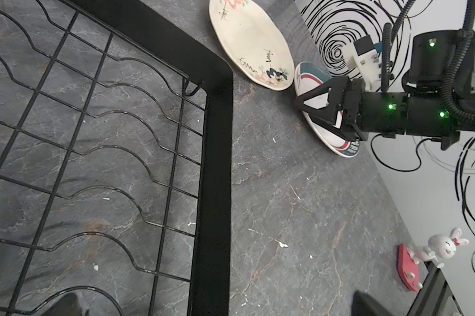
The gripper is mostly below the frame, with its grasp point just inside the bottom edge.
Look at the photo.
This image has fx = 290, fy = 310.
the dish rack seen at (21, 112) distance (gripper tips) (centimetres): 22.3
